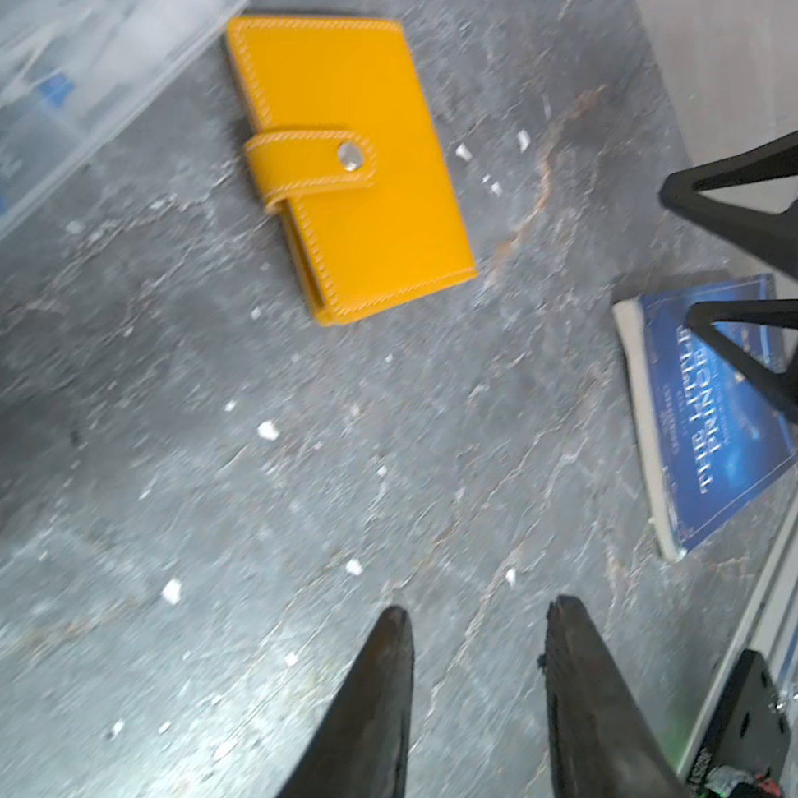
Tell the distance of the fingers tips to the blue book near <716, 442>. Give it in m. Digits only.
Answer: 0.314
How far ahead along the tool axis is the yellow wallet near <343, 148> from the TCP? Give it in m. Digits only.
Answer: 0.147
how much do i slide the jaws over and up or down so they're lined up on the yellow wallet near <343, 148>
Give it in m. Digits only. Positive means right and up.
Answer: [-0.048, +0.052]
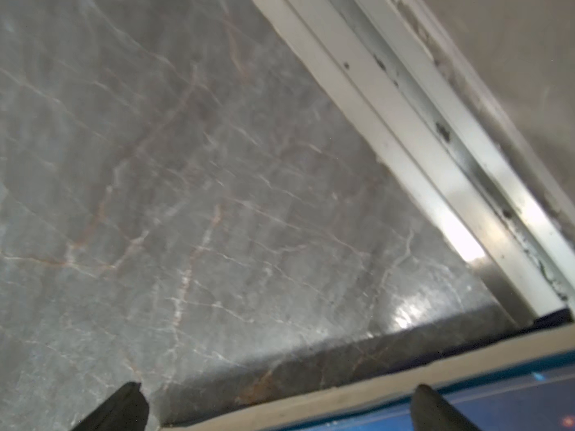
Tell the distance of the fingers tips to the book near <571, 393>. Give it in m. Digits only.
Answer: 0.101
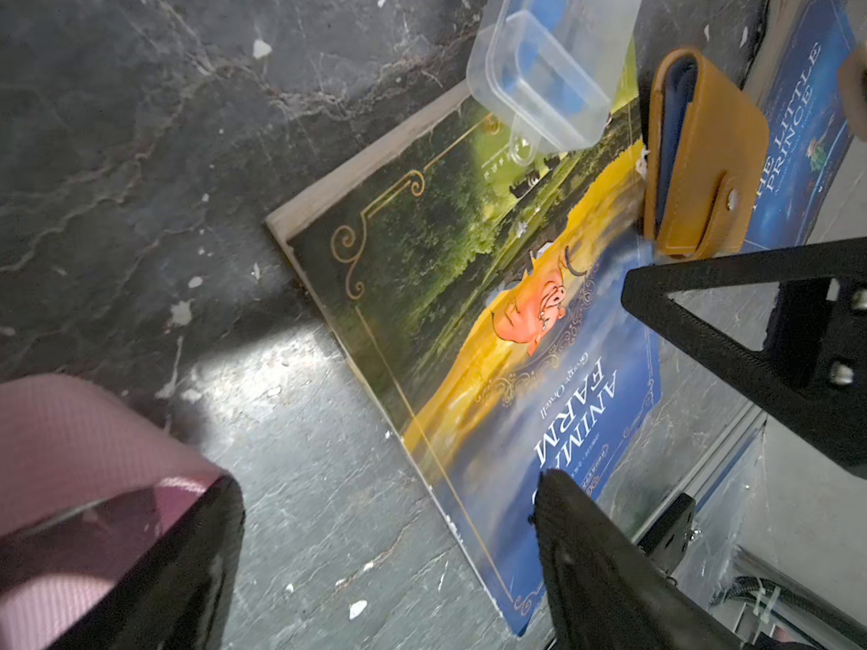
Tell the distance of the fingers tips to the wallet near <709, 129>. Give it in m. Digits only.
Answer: 0.190
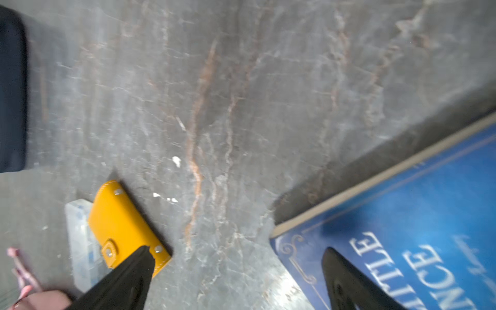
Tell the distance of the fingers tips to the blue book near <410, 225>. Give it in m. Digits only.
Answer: 0.095
